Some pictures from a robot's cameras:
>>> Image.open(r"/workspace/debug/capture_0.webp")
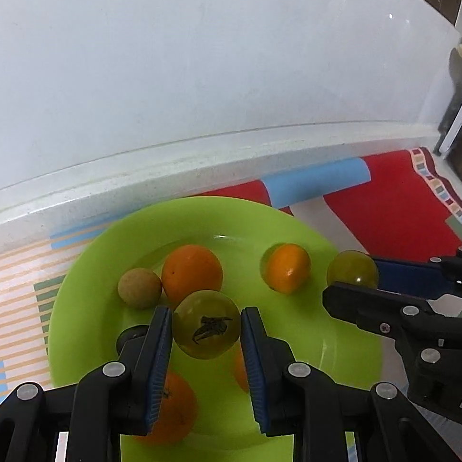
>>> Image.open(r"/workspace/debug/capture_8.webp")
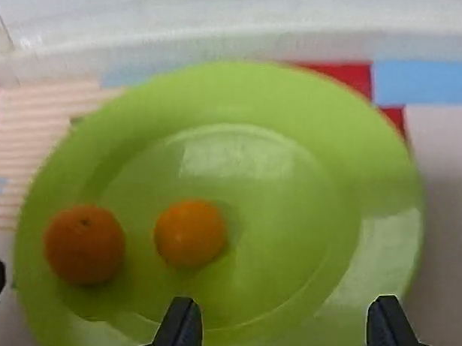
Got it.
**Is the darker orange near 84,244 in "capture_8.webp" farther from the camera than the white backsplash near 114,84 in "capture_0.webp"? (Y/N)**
Y

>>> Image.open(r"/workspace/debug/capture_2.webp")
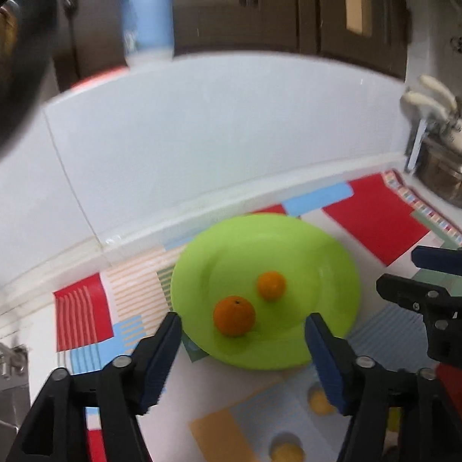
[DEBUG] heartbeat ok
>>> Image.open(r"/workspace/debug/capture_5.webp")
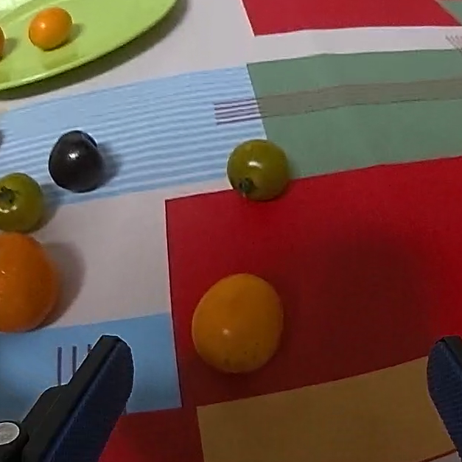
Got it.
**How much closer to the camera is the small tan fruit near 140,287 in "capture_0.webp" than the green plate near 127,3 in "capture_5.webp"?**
16.2 centimetres

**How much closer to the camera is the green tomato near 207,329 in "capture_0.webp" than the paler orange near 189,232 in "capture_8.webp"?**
10.1 centimetres

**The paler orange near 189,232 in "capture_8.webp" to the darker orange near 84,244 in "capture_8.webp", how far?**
5.0 centimetres

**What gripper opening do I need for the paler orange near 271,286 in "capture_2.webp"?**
3.2 centimetres

